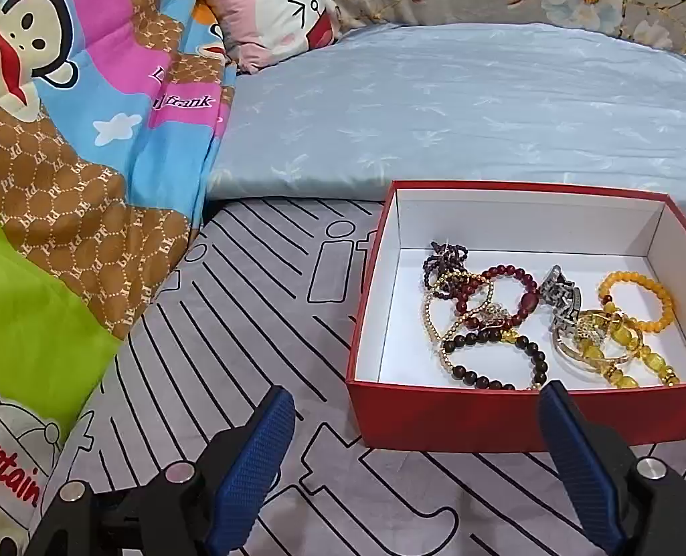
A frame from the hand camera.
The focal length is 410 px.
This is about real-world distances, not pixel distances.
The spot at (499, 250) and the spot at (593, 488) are 27.1 cm apart.
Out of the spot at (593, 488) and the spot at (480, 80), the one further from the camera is the spot at (480, 80).
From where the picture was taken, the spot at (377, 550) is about 17.0 cm away.
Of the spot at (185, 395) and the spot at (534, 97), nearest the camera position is the spot at (185, 395).
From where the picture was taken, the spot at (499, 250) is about 31.6 cm away.
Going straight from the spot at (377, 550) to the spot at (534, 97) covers 57.6 cm.
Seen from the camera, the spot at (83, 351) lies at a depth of 29.7 cm.
